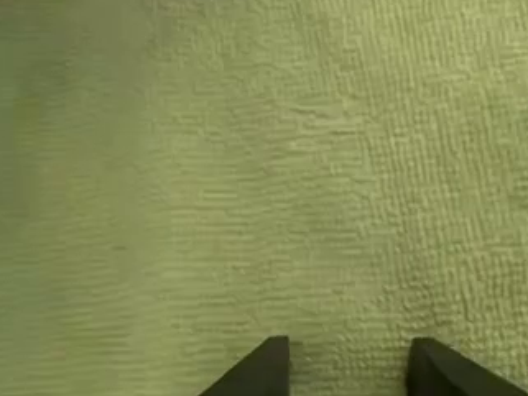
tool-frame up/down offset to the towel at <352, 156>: Up by 3.6 centimetres.
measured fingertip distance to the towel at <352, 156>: 4.5 centimetres.
